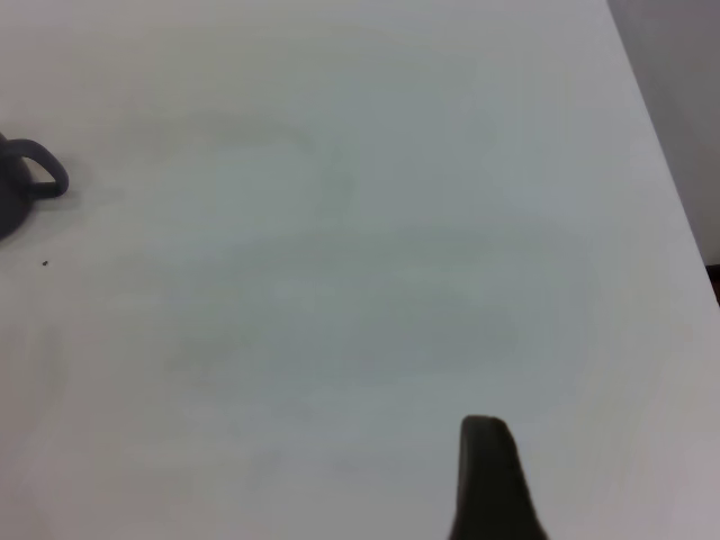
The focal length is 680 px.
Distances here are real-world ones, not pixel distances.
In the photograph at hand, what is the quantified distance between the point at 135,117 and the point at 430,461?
1.302 feet

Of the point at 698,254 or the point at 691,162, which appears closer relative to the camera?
the point at 698,254

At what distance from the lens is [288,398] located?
0.490 metres

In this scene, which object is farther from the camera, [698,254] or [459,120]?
[459,120]

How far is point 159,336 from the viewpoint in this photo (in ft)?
1.689

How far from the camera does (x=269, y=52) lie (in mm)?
659

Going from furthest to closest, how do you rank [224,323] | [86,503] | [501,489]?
[224,323] → [86,503] → [501,489]

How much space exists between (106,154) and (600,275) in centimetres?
42.6

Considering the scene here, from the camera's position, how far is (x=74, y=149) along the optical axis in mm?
604

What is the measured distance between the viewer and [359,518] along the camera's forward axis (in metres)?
0.450

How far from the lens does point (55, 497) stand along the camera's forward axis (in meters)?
0.459

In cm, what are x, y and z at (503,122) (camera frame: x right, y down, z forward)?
(13.3, -13.8, 61.4)

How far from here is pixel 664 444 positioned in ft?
1.551

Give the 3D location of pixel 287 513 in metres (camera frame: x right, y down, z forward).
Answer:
(-0.044, 0.156, 0.451)

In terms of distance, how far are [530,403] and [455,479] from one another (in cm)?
7.8

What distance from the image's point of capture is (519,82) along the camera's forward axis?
2.088ft

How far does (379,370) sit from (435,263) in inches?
4.00

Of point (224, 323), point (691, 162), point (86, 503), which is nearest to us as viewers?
point (86, 503)

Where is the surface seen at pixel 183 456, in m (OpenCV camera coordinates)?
(-0.116, 0.124, 0.471)

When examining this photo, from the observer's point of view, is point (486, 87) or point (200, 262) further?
point (486, 87)

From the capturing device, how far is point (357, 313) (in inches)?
20.57

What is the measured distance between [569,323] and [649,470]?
11.5cm

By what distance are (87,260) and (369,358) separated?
240mm
